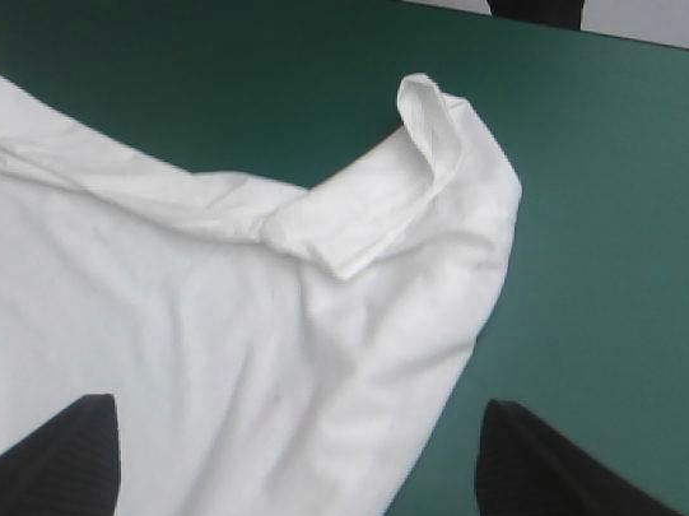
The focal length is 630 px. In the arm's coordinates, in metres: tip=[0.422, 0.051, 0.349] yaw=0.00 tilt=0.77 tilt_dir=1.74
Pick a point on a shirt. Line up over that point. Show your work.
Shirt: at (142, 317)
Spot straight below the gripper: (363, 507)
Offset right in the picture ≈ -0.148 m
Offset up in the picture ≈ 0.120 m
Picture right, in the arm's axes = (cos(yaw), sin(yaw)) = (cos(0.00), sin(0.00)) = (1.000, 0.000)
Picture up, in the arm's axes = (-sin(yaw), cos(yaw)) = (0.000, 1.000)
Move = offset right · picture right + offset up · picture up = -0.148 · (1.000, 0.000) + 0.120 · (0.000, 1.000) = (-0.148, 0.120) m
New position = tip + move = (0.422, 0.051) + (-0.148, 0.120) = (0.274, 0.171) m
Distance to move = √((-0.148)² + 0.120²) = 0.191 m
Lined up before the move (within 0.02 m)? 0.191 ≥ 0.02, so no
